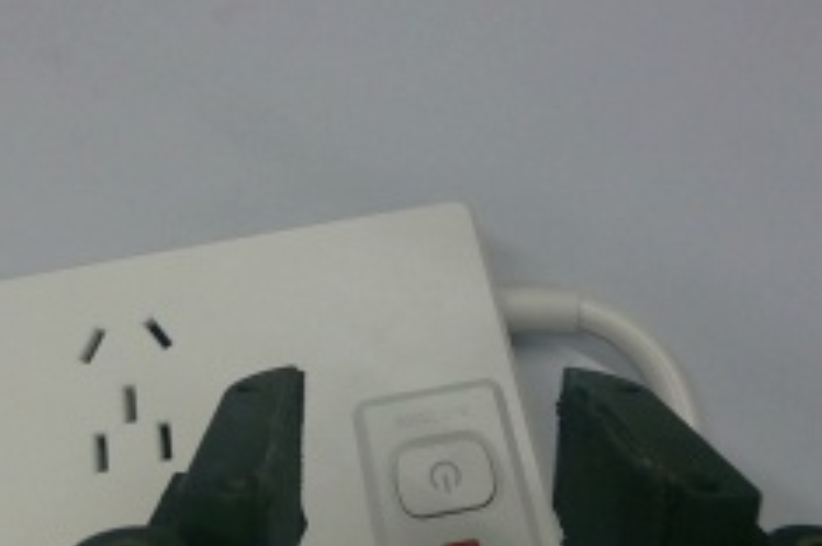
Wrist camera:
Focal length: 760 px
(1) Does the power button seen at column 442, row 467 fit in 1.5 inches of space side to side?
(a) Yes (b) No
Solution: a
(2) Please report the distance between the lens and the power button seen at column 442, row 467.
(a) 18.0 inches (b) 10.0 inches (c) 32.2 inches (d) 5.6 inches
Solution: d
